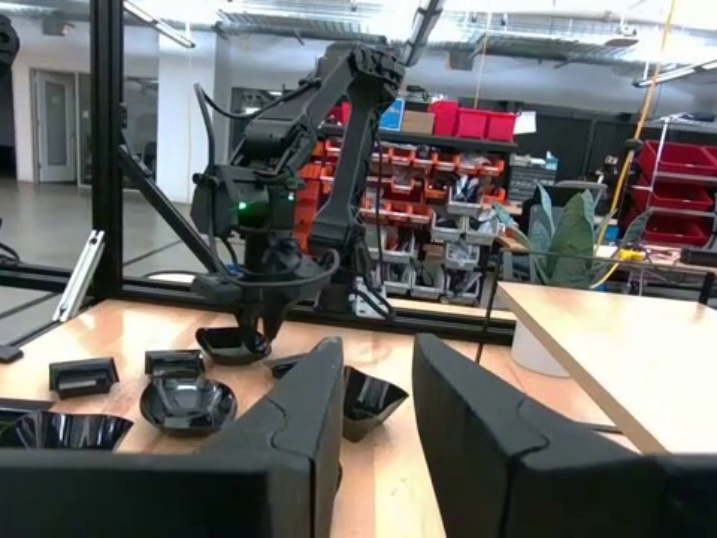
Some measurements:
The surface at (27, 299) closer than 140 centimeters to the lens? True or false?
False.
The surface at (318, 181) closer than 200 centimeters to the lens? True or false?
False.
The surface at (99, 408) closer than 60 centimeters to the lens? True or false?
True.
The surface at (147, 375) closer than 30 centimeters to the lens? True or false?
False.
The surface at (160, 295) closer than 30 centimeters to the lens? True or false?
False.
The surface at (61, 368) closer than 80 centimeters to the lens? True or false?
True.
